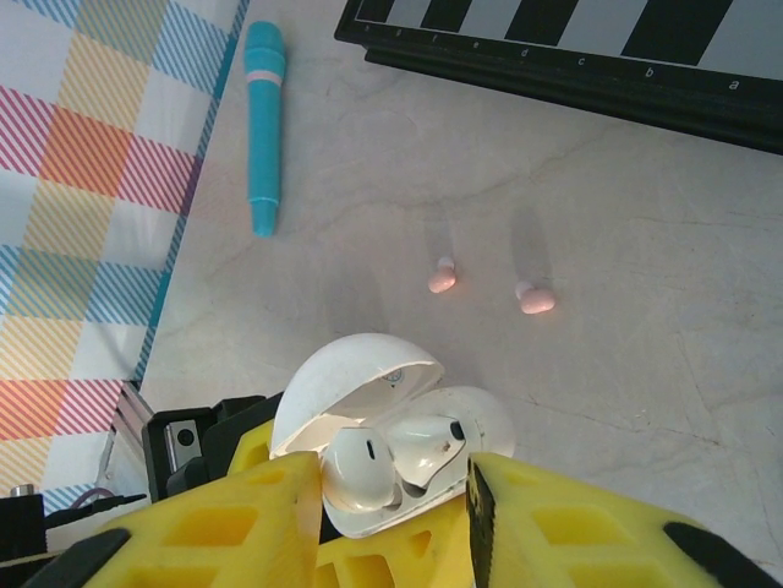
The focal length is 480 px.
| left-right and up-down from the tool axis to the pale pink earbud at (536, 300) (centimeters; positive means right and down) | 9.2, 6.4 |
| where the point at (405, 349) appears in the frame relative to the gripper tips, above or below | above |
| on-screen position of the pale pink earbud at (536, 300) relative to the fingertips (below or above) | above |
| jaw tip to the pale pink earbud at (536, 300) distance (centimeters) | 23.1 |
